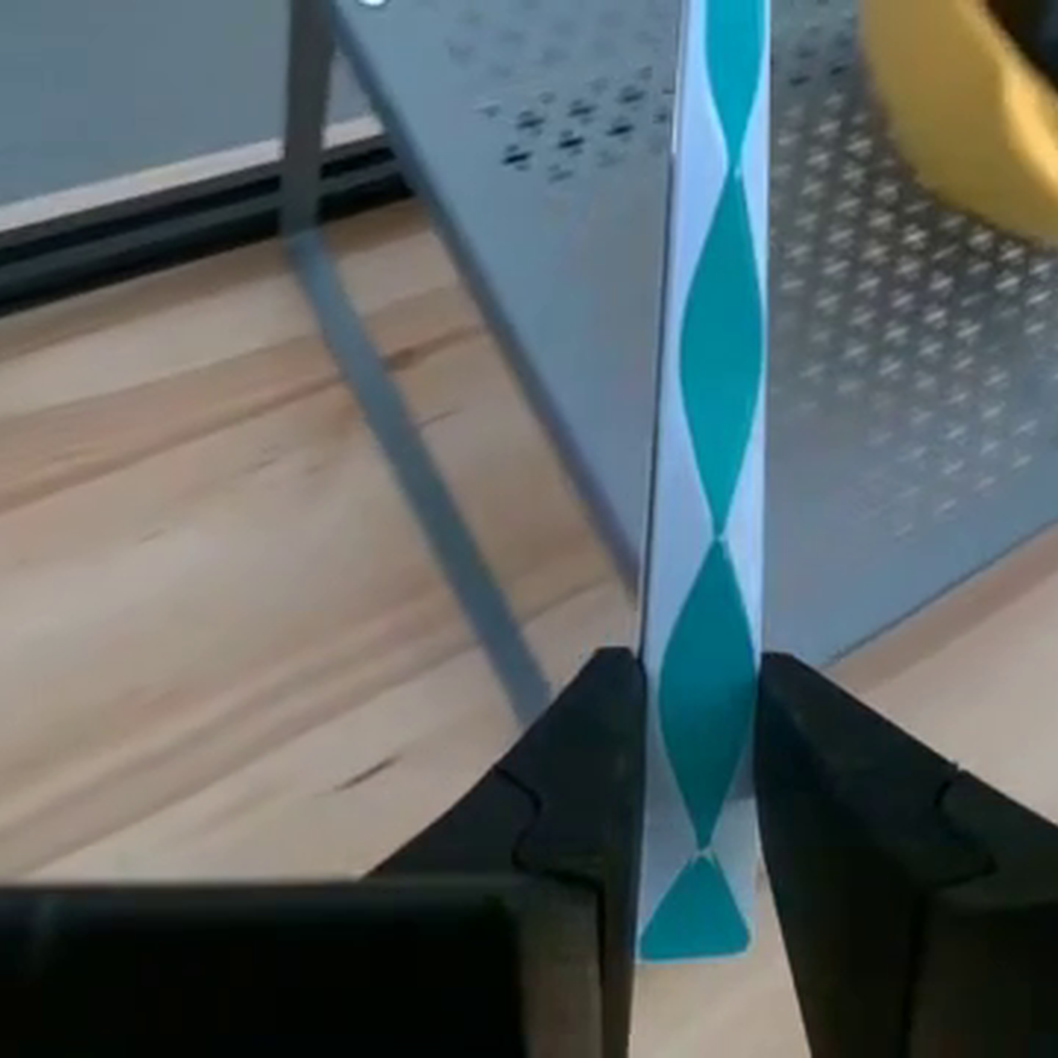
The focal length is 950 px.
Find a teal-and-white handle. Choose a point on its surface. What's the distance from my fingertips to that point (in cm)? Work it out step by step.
Where the fingertips would meet: pixel (701, 704), depth ≈ 11.0 cm
Teal-and-white handle: pixel (700, 642), depth ≈ 9.9 cm
Forward = object depth - fingertip depth = 9.9 - 11.0 = -1.1 cm
Right of the fingertips ≈ -0.1 cm
Down from the fingertips ≈ -0.8 cm
Distance = √(forward² + right² + down²) = √((-1.1)² + (-0.1)² + (-0.8)²) = 1.4 cm
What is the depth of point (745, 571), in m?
0.099
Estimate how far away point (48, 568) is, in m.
0.315
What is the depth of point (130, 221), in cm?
33.9
